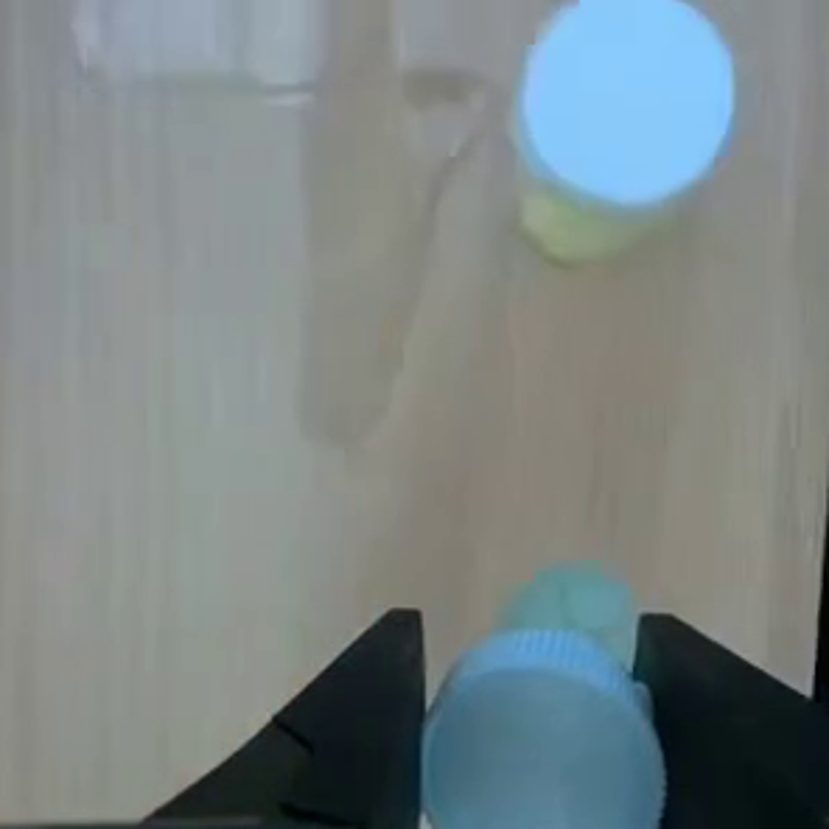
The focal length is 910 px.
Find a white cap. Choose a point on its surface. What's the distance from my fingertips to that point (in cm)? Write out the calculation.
Where the fingertips would meet: pixel (537, 671), depth ~ 11.0 cm
White cap: pixel (628, 60), depth ~ 11.2 cm
Forward = object depth - fingertip depth = 11.2 - 11.0 = 0.2 cm
Right of the fingertips ~ 1.2 cm
Down from the fingertips ~ -7.5 cm
Distance = sqrt(forward**2 + right**2 + down**2) = sqrt(0.2**2 + 1.2**2 + (-7.5)**2) = 7.6 cm
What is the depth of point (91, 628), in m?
0.186
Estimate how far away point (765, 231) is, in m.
0.174
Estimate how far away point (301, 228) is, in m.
0.176
